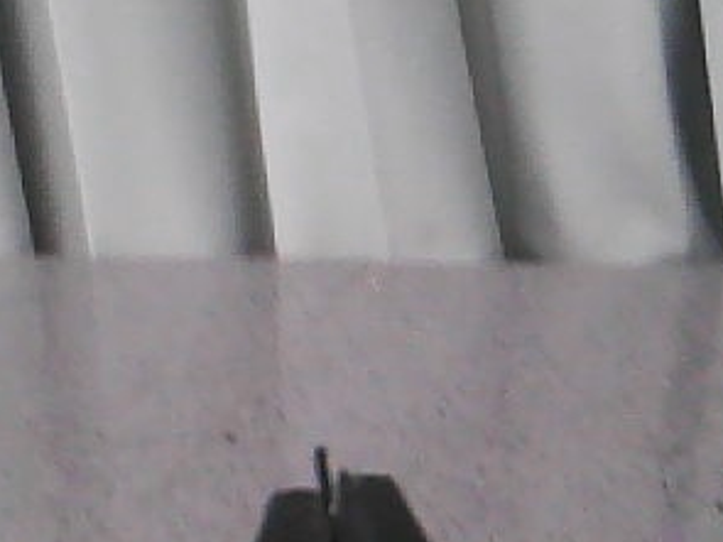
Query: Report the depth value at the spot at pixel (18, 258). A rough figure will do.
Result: 71 cm
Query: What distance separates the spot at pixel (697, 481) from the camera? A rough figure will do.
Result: 39 cm
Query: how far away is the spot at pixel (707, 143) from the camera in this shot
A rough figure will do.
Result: 64 cm
